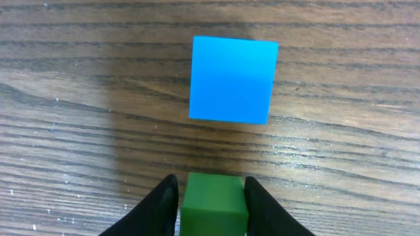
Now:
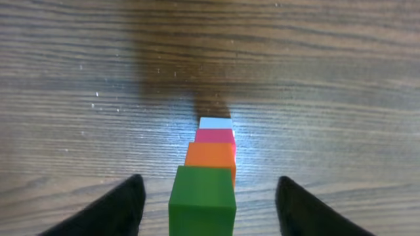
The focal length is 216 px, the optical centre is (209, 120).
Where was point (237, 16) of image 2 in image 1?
[248, 147]
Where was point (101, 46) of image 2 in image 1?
[44, 168]
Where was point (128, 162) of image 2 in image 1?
out of view
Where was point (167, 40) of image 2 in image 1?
[140, 169]
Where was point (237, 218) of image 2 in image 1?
on the gripper
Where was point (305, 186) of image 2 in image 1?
out of view
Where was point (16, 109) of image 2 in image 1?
out of view
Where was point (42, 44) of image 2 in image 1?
out of view
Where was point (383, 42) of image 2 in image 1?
out of view
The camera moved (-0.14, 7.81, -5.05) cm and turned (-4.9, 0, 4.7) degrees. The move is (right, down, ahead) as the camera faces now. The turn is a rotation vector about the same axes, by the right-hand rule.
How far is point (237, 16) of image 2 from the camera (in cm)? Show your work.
Same point in image 1: (248, 147)
Lens distortion: small
Without the rotation = (248, 147) rotated by (4.9, 0, -4.7) degrees = (249, 125)
Parallax in y = 125 - 16 = 109 px
Pixels from centre = 125 - 120 = 5 px
Depth = (focal length · move down - pixels from centre · move ahead) / parallax = (216 · 7.81 - 5 · (-5.05)) / 109 = (1686.96 - (-25.25)) / 109 = 1712.21 / 109 = 15.7 cm
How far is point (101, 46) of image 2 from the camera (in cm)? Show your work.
Same point in image 1: (44, 168)
Lens distortion: small
Without the rotation = (44, 168) rotated by (4.9, 0, -4.7) degrees = (51, 162)
Parallax in y = 162 - 46 = 116 px
Pixels from centre = 162 - 120 = 42 px
Depth = (focal length · move down - pixels from centre · move ahead) / parallax = (216 · 7.81 - 42 · (-5.05)) / 116 = (1686.96 - (-212.1)) / 116 = 1899.06 / 116 = 16.4 cm
